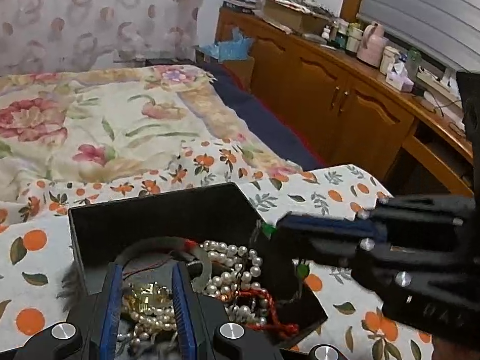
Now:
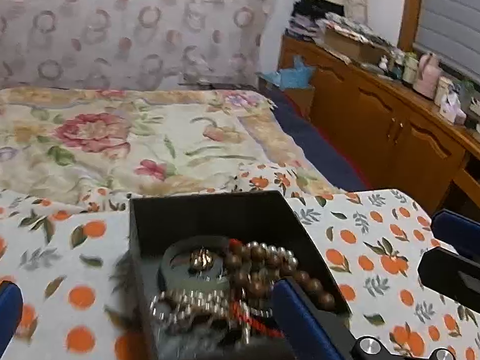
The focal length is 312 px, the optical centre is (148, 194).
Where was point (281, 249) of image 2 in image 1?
[242, 247]
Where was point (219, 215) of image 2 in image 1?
[170, 215]
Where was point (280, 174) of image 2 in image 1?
[225, 150]
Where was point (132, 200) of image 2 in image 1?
[70, 208]
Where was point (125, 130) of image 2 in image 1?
[61, 115]
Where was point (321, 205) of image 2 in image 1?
[277, 188]
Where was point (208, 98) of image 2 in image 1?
[145, 75]
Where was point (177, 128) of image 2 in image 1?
[115, 108]
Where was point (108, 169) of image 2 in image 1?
[46, 158]
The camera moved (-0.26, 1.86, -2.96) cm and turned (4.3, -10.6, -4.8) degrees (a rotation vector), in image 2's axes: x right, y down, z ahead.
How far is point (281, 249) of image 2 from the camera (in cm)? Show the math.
In image 1: (242, 247)
Lens distortion: too large to triangulate
Depth by eye ≈ 23.2 cm
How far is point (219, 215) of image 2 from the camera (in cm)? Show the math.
In image 1: (170, 215)
Lens distortion: small
Corrected for the turn = (170, 215) rotated by (-4.3, 10.6, 4.8) degrees = (227, 244)
Parallax in y = 244 - 215 = 29 px
Pixels from centre = 244 - 194 = 50 px
Depth = (focal length * move down - pixels from centre * move ahead) / parallax = (312 * 1.86 - 50 * (-2.96)) / 29 = (580.32 - (-148)) / 29 = 728.32 / 29 = 25.1 cm
